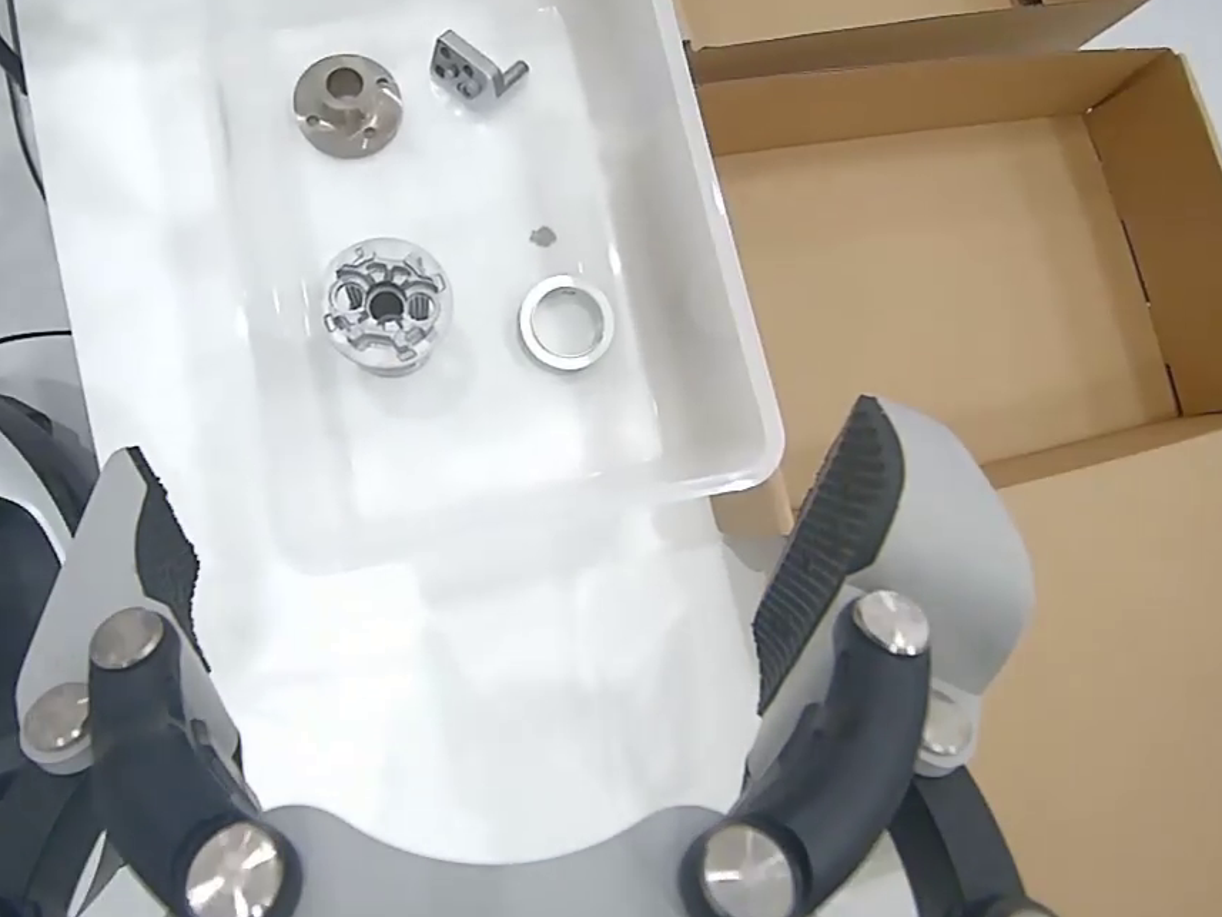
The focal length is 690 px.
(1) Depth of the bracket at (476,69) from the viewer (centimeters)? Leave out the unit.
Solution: 36.2
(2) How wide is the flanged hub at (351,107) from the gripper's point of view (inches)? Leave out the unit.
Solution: 2.1
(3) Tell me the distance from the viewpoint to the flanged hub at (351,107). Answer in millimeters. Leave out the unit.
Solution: 351
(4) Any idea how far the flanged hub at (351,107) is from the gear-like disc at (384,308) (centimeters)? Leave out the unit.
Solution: 12.0
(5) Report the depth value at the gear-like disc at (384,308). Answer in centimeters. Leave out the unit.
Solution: 30.7
